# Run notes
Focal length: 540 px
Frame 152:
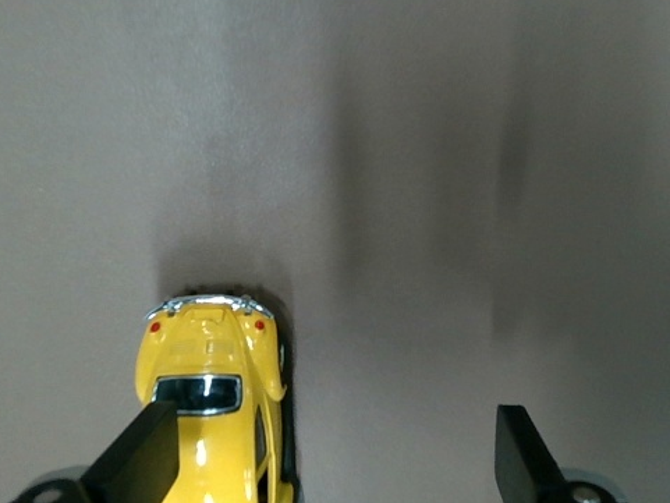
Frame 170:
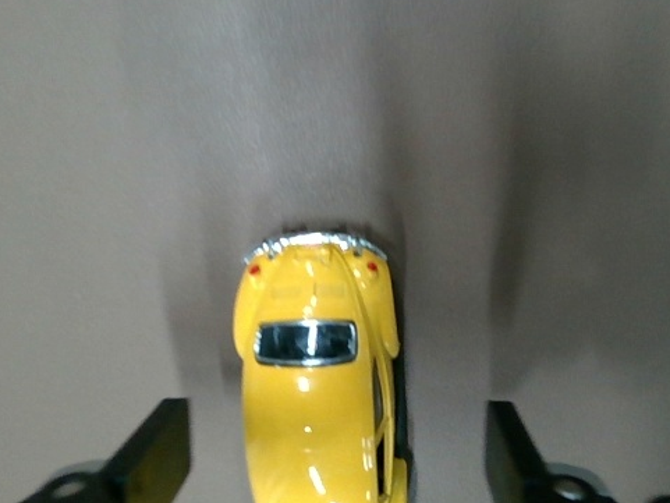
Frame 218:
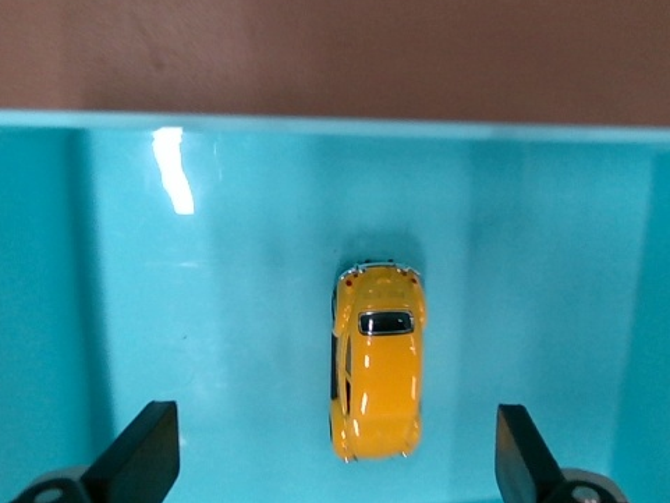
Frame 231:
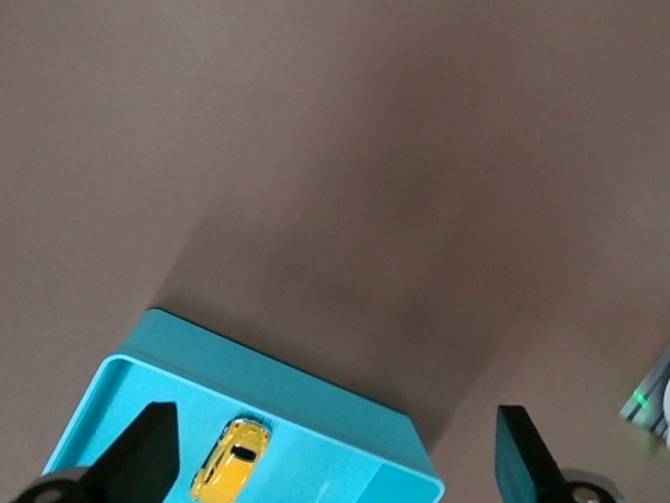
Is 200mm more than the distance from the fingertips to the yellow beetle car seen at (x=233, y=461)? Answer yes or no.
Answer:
No.
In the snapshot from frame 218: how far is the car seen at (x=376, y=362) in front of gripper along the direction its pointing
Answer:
About 81mm.
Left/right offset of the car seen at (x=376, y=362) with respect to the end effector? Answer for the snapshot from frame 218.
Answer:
Right: 12mm.
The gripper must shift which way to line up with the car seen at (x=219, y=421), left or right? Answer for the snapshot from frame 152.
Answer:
Left.
